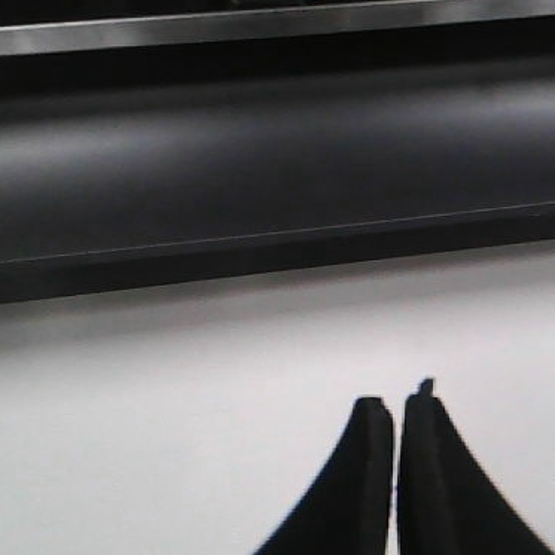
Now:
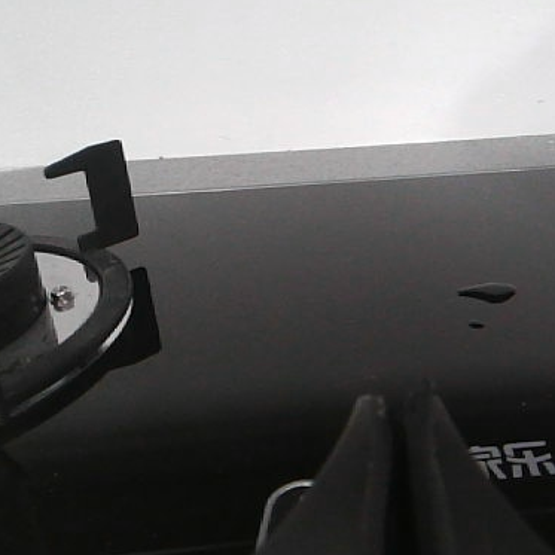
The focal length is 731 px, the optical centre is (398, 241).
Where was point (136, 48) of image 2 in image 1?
out of view
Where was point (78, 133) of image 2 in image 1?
out of view
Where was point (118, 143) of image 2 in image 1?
out of view
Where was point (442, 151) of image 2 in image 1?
out of view
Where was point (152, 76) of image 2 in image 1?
out of view
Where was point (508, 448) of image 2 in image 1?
out of view
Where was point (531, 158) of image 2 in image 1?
out of view
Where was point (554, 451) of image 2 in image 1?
out of view
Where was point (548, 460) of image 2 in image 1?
out of view
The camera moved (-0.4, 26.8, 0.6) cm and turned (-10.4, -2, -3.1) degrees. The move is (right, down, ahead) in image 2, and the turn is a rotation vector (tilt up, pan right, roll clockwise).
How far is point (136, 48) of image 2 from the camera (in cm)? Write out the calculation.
Same point in image 1: out of view, so can't triangulate
Depth by eye ≈ 51.1 cm
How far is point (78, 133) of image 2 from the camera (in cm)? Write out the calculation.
Same point in image 1: out of view, so can't triangulate
Depth by eye ≈ 53.3 cm
